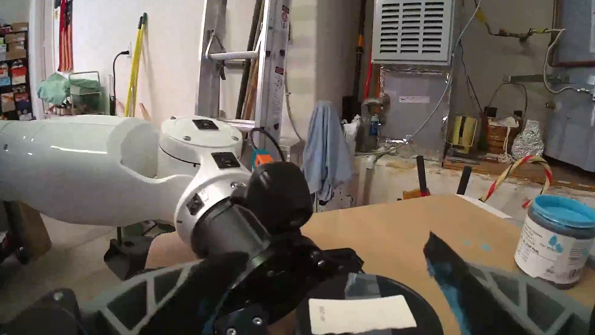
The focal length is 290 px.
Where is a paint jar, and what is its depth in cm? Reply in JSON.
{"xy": [559, 229], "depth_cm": 25.5}
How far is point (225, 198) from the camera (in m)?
0.206
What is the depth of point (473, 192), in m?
1.247
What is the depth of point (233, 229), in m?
0.188
